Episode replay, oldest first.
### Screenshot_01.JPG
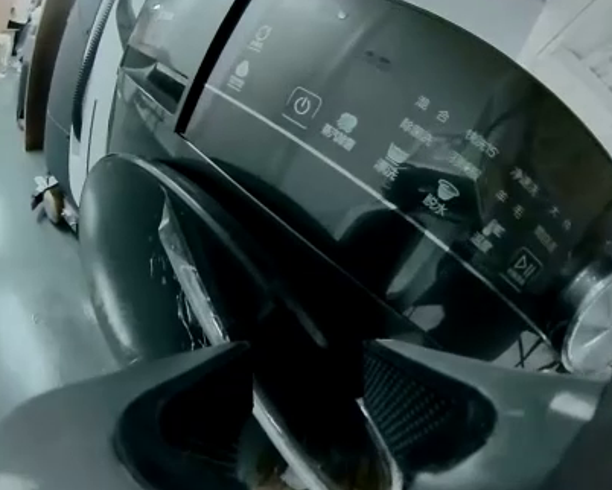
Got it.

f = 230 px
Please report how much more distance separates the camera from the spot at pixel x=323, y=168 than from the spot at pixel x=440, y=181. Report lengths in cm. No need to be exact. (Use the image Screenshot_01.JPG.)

Roughly 2 cm.

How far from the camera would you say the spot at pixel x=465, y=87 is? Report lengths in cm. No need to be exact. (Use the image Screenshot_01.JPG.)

Roughly 7 cm.

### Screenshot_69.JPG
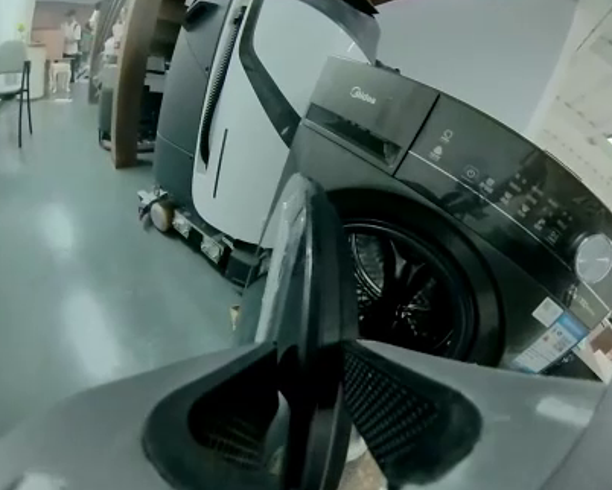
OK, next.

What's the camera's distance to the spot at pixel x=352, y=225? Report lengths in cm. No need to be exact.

Roughly 37 cm.

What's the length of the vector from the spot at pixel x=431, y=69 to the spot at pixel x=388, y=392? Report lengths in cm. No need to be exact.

Roughly 162 cm.

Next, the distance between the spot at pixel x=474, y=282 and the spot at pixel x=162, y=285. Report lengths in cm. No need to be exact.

Roughly 95 cm.

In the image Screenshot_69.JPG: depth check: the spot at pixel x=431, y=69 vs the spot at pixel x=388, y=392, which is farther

The spot at pixel x=431, y=69.

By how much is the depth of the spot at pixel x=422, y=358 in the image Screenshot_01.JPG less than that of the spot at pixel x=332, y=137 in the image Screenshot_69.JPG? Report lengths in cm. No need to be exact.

28 cm.

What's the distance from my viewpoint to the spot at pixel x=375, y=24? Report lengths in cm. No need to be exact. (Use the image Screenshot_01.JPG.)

Roughly 8 cm.

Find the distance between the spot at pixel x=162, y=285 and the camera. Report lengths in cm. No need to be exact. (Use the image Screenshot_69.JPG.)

Roughly 80 cm.

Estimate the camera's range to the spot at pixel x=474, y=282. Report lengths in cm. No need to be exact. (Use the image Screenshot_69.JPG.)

Roughly 28 cm.

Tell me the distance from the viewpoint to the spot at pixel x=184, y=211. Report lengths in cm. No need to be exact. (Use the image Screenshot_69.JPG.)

Roughly 91 cm.

